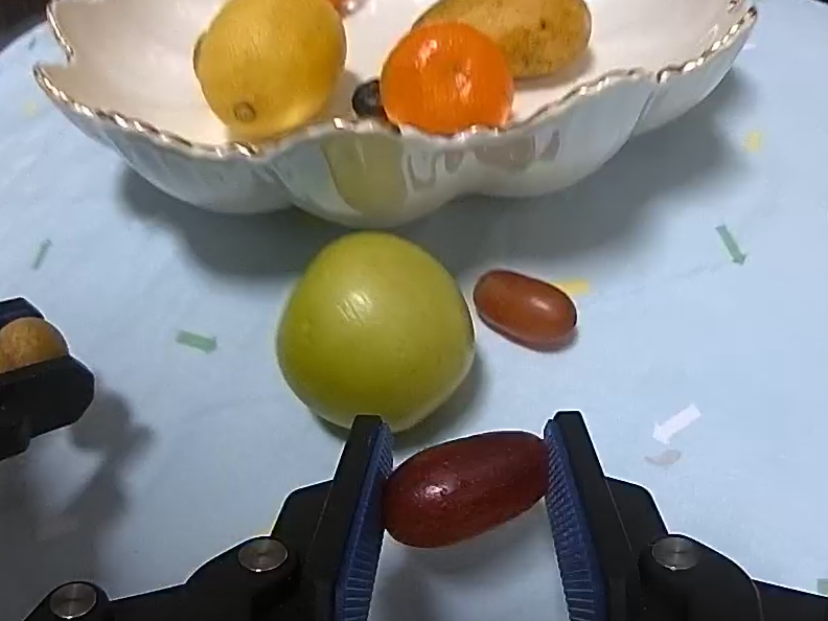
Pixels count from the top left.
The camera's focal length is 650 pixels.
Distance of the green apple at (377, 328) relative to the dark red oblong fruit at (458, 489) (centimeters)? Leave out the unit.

4.3

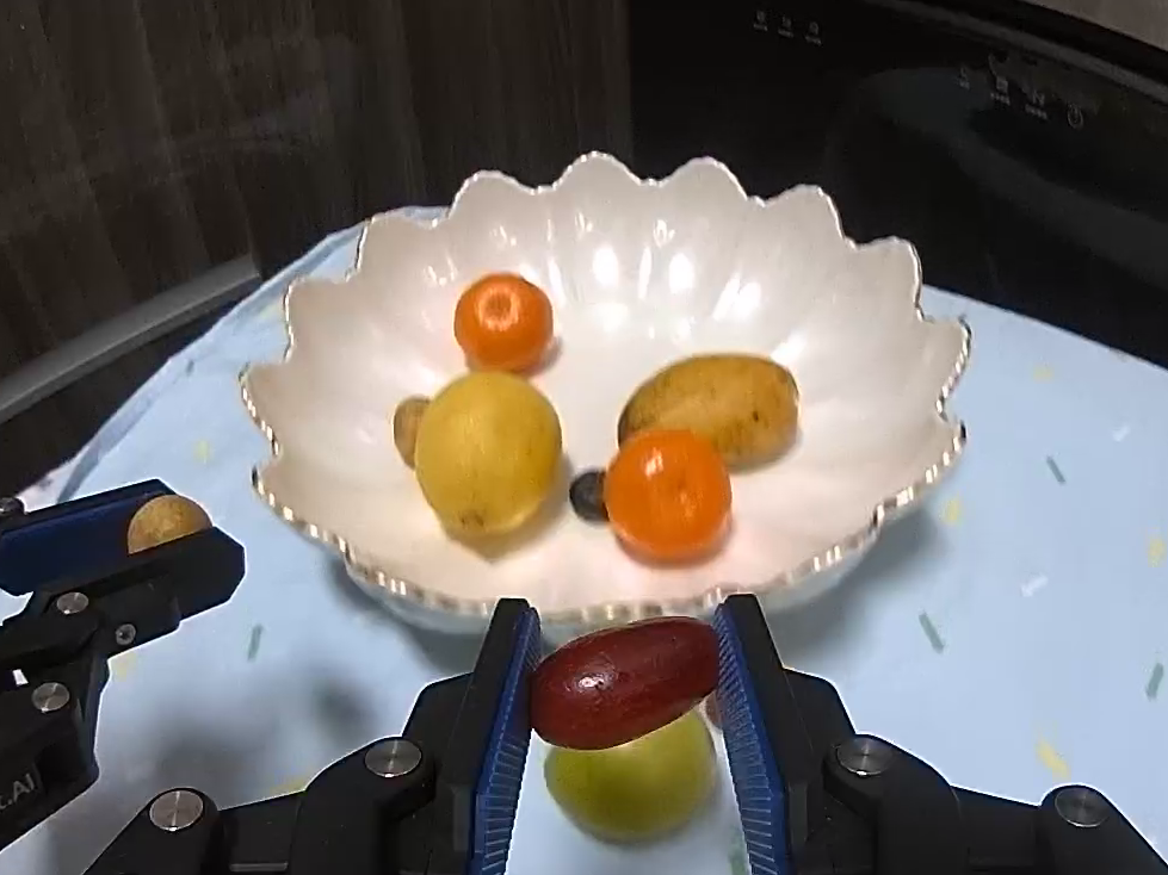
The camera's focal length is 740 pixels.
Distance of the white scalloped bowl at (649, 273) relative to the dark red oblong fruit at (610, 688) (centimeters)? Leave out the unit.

30.2

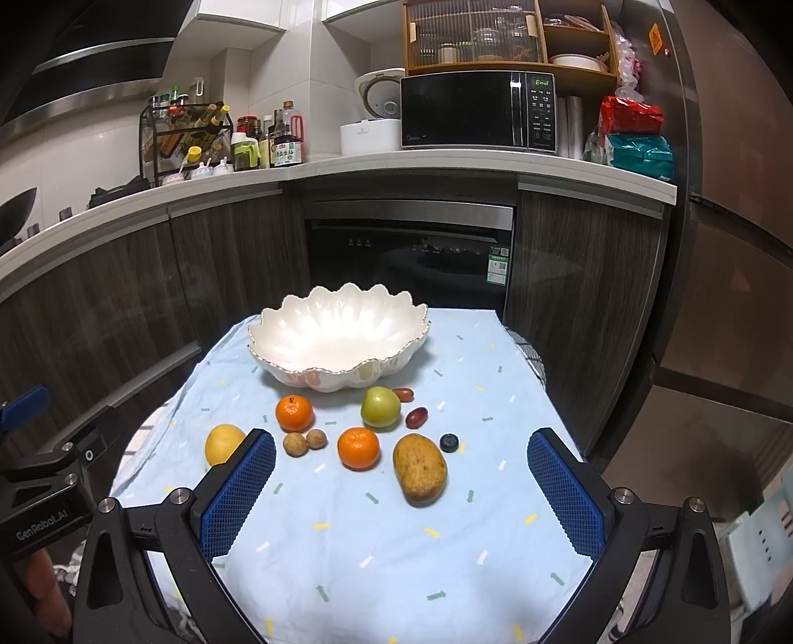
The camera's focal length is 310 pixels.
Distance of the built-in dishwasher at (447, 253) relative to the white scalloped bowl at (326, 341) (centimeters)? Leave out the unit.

34.2

